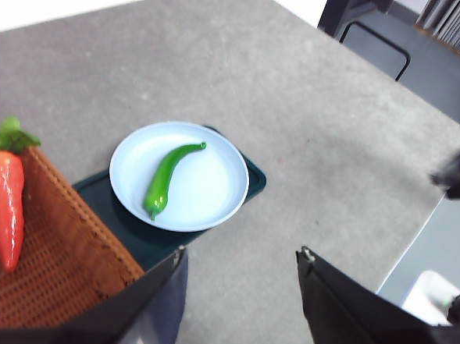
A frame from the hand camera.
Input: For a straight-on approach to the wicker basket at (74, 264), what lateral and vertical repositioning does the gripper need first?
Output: Left 20 centimetres and down 16 centimetres
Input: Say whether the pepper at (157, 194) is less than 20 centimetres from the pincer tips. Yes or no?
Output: No
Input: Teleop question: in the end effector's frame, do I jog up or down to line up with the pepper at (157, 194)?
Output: Down
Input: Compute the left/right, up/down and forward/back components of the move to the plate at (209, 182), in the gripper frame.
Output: Left 5 centimetres, down 11 centimetres and forward 40 centimetres
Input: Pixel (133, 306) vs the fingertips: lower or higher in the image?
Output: Lower
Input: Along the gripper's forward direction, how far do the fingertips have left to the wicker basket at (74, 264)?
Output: 25 centimetres
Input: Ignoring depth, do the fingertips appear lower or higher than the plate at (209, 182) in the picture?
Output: Lower
